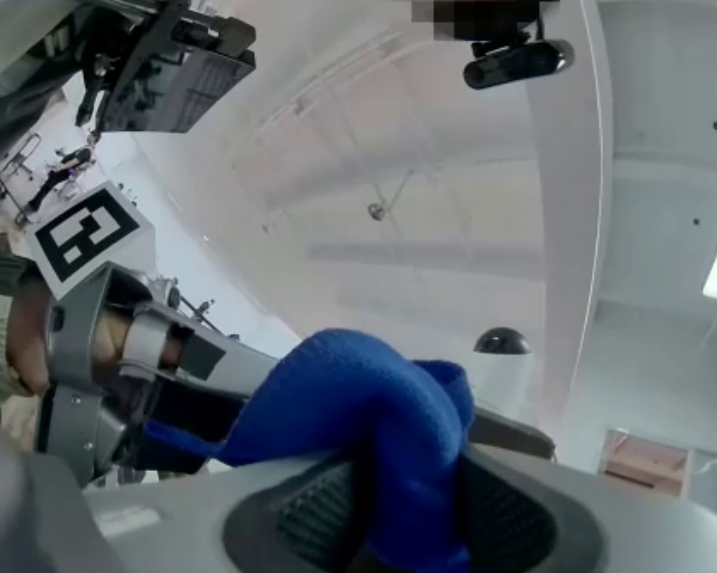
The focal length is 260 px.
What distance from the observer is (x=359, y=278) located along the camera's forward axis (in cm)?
479.5

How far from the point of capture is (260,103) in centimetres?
325.5

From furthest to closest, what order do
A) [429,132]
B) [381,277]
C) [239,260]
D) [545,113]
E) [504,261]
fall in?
[239,260] → [381,277] → [504,261] → [429,132] → [545,113]

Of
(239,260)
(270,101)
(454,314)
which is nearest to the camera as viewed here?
(270,101)

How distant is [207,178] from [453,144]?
4.734m

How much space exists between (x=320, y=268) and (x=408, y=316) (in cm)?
208.7

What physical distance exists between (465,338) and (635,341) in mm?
2607

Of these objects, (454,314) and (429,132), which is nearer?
(429,132)

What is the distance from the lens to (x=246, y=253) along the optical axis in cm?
574.4

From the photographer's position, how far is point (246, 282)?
20.903 feet

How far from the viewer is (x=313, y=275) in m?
5.622

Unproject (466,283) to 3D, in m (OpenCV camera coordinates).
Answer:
(1.457, -0.056, 3.288)

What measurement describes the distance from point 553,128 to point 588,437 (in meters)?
2.699

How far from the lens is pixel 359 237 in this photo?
13.491 feet

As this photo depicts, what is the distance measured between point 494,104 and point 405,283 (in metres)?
2.818

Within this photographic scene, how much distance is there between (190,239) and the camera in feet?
18.587

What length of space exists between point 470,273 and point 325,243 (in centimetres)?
273.8

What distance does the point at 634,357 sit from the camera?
169.6 centimetres

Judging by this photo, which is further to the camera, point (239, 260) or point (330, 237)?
point (239, 260)

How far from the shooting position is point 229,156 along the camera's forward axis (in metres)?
4.610

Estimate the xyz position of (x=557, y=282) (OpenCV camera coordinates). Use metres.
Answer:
(0.863, -0.040, 0.922)

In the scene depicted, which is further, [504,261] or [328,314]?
[328,314]

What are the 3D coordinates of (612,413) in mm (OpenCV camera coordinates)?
(2432, 1222, 1560)
